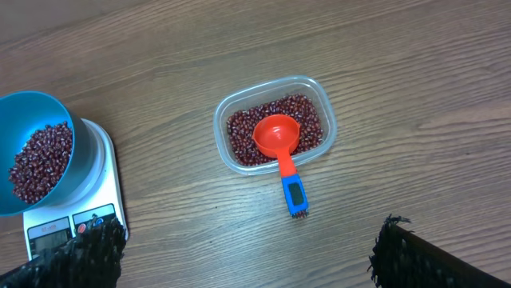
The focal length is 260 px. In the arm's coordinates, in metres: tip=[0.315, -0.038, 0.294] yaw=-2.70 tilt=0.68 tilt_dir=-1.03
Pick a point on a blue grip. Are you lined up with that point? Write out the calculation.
Blue grip: pixel (295, 195)
Where the gripper would land if lowered vertically: (269, 215)
Offset right in the picture ≈ 0.032 m
Offset up in the picture ≈ 0.025 m
Picture right, in the arm's axes = (cos(yaw), sin(yaw)) = (cos(-2.70), sin(-2.70)) = (-0.904, -0.427)
Picture up, in the arm's axes = (-sin(yaw), cos(yaw)) = (0.427, -0.904)
Move = offset right × picture right + offset up × picture up = 0.032 × (-0.904, -0.427) + 0.025 × (0.427, -0.904) = (-0.018, -0.036) m
Target = tip + move = (0.315, -0.038) + (-0.018, -0.036) = (0.297, -0.074) m
Distance to move = √((-0.018)² + (-0.036)²) = 0.040 m
Lined up (within 0.02 m)? 0.040 ≥ 0.02, so no
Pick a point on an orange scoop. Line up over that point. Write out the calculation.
Orange scoop: pixel (275, 136)
Where the gripper would land if lowered vertically: (269, 215)
Offset right in the picture ≈ 0.010 m
Offset up in the picture ≈ 0.112 m
Picture right, in the arm's axes = (cos(yaw), sin(yaw)) = (cos(-2.70), sin(-2.70)) = (-0.904, -0.427)
Picture up, in the arm's axes = (-sin(yaw), cos(yaw)) = (0.427, -0.904)
Move = offset right × picture right + offset up × picture up = 0.010 × (-0.904, -0.427) + 0.112 × (0.427, -0.904) = (0.039, -0.106) m
Target = tip + move = (0.315, -0.038) + (0.039, -0.106) = (0.354, -0.144) m
Distance to move = √(0.039² + (-0.106)²) = 0.113 m
Lined up already (within 0.02 m)? 0.113 ≥ 0.02, so no
